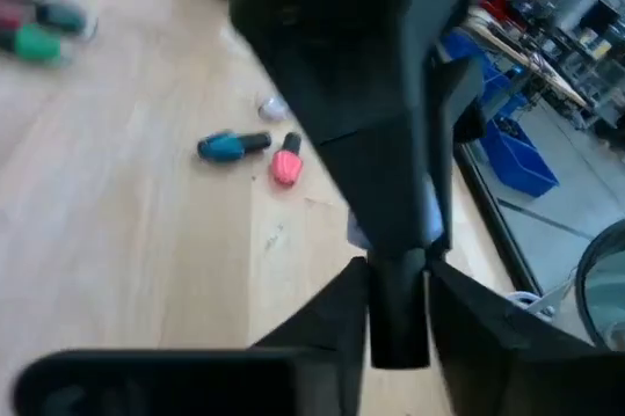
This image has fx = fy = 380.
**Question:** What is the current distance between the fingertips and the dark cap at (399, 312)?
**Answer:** ~1.5 centimetres

